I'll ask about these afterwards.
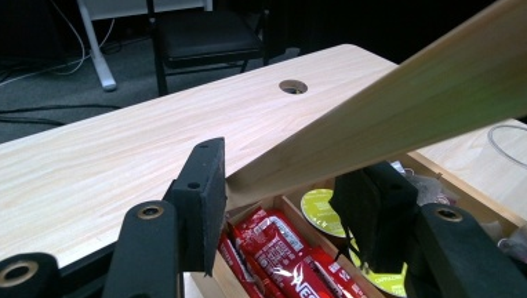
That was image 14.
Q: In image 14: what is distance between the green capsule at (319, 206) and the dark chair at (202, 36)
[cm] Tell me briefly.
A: Roughly 110.7 cm in a straight line.
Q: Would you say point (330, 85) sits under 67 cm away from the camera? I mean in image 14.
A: Yep.
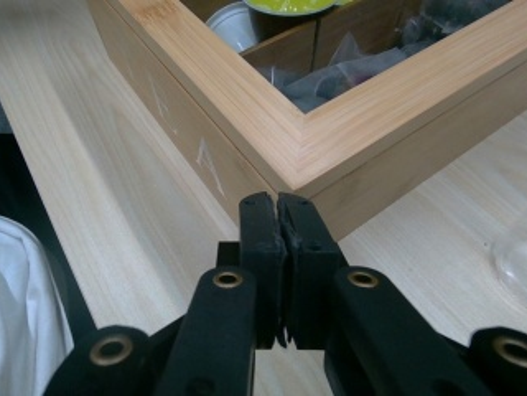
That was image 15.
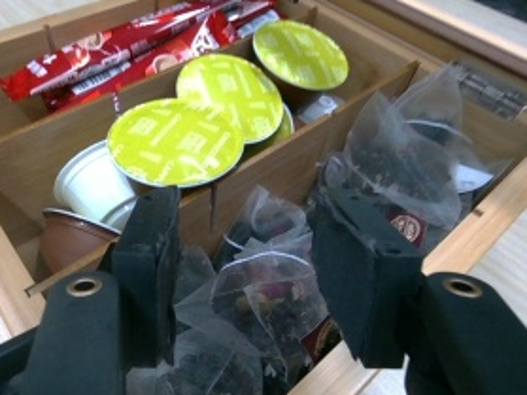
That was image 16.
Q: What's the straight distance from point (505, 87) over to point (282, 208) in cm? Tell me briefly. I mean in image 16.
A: Best guess: 12.0 cm.
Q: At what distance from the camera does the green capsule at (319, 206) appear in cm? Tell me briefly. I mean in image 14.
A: Roughly 23.6 cm.
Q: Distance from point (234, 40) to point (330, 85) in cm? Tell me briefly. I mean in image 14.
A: roughly 74.8 cm
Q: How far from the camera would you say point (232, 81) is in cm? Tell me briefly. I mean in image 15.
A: Somewhere near 13.9 cm.
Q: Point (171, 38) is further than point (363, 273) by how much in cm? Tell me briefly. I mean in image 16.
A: Something like 13.6 cm.
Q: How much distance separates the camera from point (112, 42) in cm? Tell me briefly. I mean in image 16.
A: Depth: 19.5 cm.
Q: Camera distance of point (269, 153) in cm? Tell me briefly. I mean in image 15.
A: Roughly 12.0 cm.
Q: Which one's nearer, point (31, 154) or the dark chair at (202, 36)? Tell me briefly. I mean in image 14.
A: Point (31, 154), I think.
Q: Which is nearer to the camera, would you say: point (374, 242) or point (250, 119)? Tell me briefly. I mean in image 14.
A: Point (374, 242) is nearer the lens.
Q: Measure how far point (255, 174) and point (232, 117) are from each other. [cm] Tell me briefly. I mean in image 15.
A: Close to 2.2 cm.
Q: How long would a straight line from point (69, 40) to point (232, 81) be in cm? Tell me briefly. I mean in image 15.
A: 23.5 cm
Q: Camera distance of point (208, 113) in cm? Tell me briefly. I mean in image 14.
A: About 44.7 cm from the camera.
